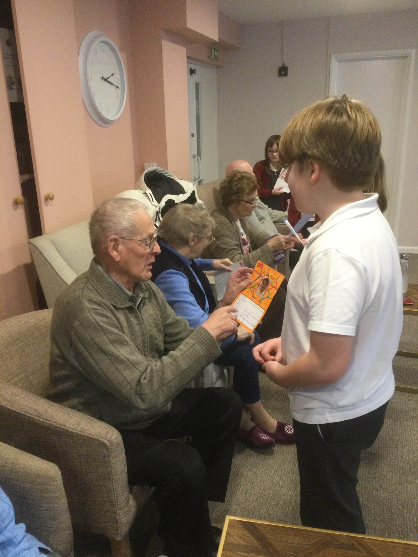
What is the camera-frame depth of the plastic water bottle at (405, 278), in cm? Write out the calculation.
Edge pixels: (404, 253), (404, 297)
Physical size across the line of sight ≈ 26.6 cm
Size in the image = 297 − 253 = 44 px
Focal length ≈ 450 px
Depth = focal length × physical size / size in the image = 450 × 26.6 / 44 = 272.0 cm
